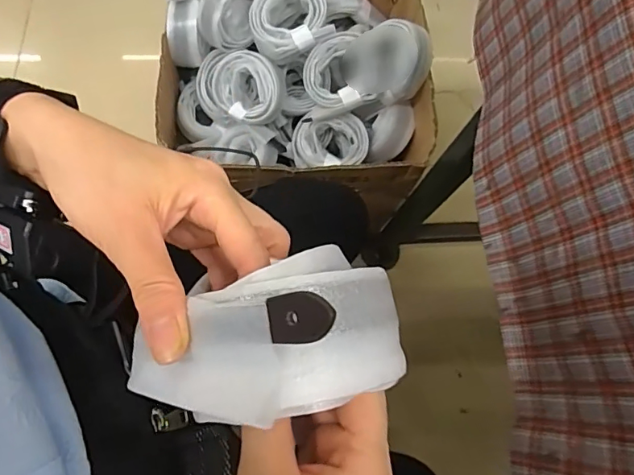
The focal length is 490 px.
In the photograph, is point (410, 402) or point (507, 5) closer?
point (507, 5)

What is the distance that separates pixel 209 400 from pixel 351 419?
0.064 metres

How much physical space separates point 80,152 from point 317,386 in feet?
0.454

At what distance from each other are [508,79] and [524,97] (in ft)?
0.101

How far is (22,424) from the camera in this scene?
20.9cm

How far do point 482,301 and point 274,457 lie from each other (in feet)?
2.696

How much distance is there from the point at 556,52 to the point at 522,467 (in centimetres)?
24.3

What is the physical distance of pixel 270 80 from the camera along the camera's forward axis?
69.9 cm

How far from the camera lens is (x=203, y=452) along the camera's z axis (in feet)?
1.081

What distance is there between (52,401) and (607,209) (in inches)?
11.77

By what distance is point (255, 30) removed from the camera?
695 millimetres

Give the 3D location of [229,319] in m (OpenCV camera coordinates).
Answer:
(-0.032, 0.029, 0.176)

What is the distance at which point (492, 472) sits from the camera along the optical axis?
0.889 meters

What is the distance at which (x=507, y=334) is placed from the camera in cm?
34.1

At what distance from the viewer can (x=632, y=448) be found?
264mm

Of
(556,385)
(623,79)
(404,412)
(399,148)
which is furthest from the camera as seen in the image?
(404,412)

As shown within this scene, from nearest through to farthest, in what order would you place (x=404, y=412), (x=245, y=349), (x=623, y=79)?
(x=245, y=349), (x=623, y=79), (x=404, y=412)

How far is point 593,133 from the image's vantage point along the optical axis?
0.914ft

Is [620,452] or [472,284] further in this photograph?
[472,284]

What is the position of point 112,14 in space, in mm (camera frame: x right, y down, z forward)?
(-630, -687, 1396)

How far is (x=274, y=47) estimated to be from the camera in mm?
699

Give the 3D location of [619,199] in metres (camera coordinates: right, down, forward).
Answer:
(0.146, -0.020, 0.266)

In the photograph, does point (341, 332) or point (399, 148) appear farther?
point (399, 148)
